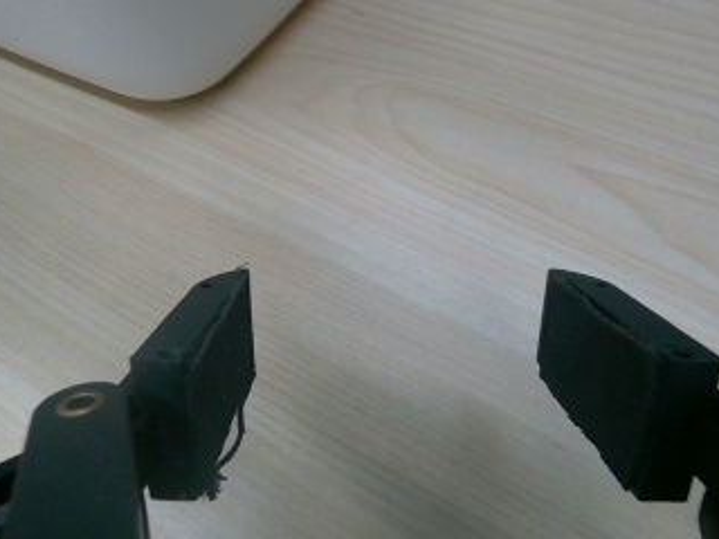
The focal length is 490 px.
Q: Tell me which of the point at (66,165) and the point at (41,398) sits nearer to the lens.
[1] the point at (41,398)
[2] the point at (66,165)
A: 1
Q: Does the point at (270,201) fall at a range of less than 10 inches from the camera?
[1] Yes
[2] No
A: 1
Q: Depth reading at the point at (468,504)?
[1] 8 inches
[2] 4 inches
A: 2
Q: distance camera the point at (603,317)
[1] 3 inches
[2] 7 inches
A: 1
